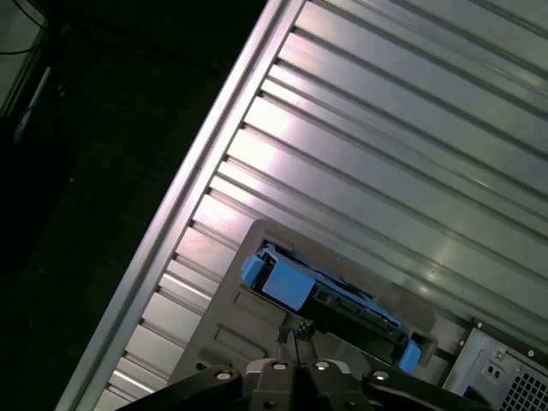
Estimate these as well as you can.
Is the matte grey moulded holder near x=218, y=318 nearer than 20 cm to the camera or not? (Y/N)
N
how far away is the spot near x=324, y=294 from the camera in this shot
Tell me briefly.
The depth of the spot near x=324, y=294 is 20.8 cm.
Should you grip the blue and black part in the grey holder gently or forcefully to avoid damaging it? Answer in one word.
Gently
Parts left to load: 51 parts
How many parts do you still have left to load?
I have 51 parts left to load.
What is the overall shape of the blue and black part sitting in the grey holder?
Long and roughly rectangular
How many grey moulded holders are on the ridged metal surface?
There is one grey moulded holder.
